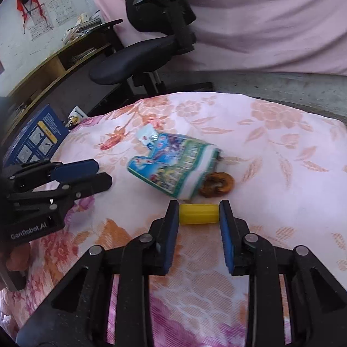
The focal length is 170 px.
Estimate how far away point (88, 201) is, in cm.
14.0
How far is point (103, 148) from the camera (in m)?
0.20
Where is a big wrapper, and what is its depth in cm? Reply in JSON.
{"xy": [173, 168], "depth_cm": 13.3}
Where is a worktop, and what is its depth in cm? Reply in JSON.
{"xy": [297, 165], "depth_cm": 13.1}
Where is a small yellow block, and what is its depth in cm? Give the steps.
Position in the image: (199, 214)
Edge pixels: (199, 203), (199, 225)
Apparent size = 225 - 203 = 22 px
Actual size ≈ 1.5 cm
Depth = focal length * actual size / apparent size = 170 * 1.5 / 22 = 11.6 cm
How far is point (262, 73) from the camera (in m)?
0.81
